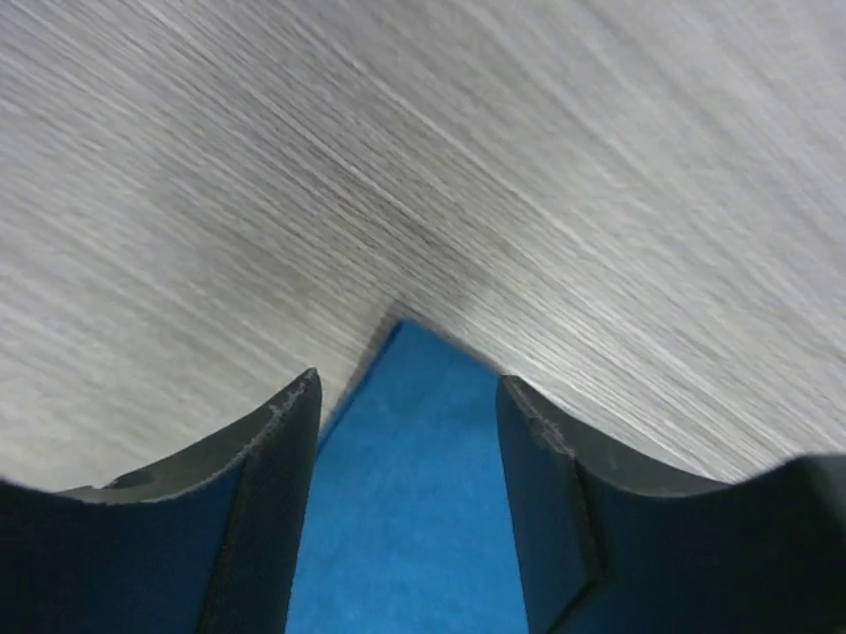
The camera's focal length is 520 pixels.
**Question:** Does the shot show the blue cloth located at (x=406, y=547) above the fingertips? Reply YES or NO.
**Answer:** NO

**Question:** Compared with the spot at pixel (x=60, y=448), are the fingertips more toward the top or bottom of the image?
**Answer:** top

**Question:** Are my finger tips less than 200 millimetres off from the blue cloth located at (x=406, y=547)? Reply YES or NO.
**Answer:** YES

